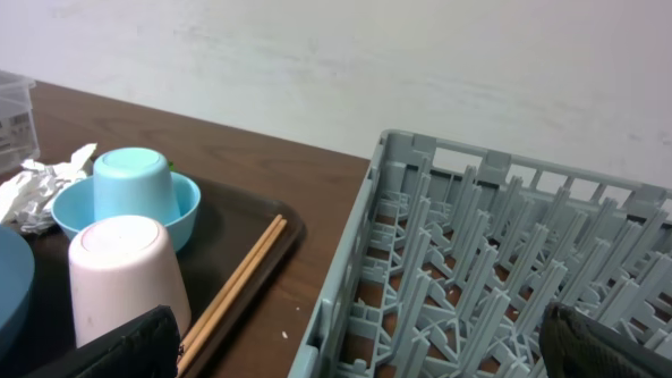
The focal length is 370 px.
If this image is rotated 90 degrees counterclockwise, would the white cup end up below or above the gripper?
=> below
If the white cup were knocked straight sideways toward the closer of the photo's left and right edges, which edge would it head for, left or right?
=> left
